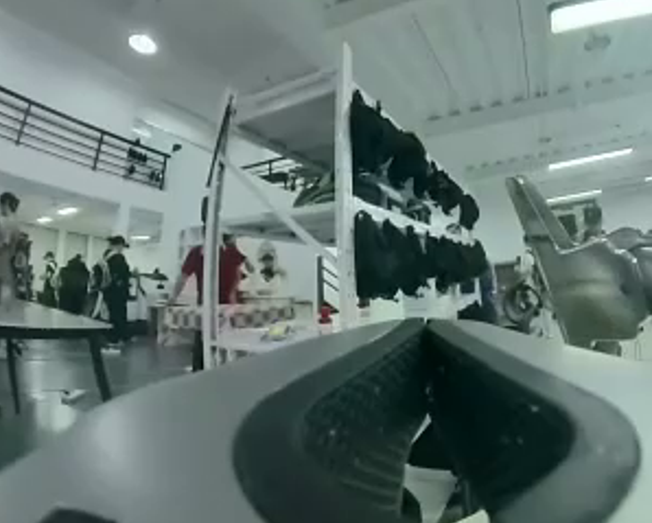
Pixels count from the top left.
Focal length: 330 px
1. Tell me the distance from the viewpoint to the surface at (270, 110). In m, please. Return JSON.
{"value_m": 1.25}
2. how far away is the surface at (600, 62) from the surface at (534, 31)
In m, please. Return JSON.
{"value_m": 0.94}
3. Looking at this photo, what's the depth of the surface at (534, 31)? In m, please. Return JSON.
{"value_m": 1.71}
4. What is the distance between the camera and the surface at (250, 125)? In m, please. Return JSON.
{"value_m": 1.38}
